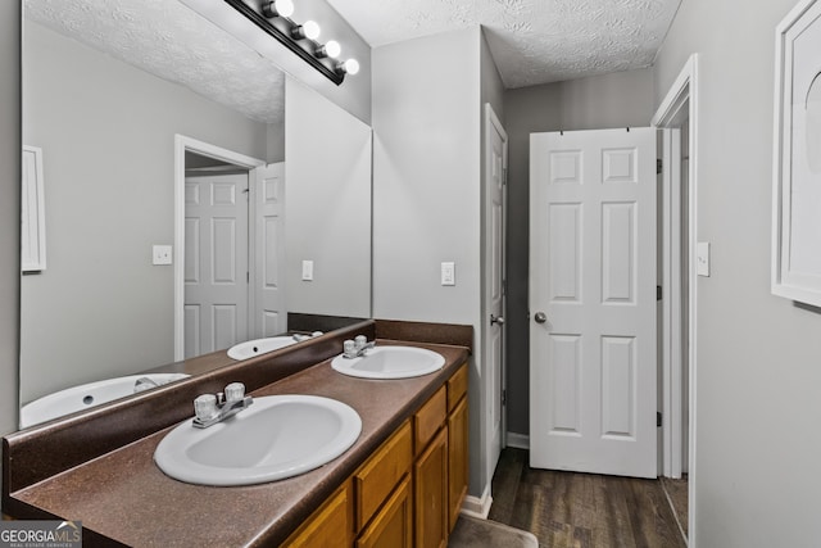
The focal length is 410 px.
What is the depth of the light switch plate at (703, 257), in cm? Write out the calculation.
Endpoints: (703, 241), (703, 276)
Real size ≈ 13.1 cm
Apparent size = 276 − 241 = 35 px
Distance = focal length × real size / apparent size = 410 × 13.1 / 35 = 153.5 cm
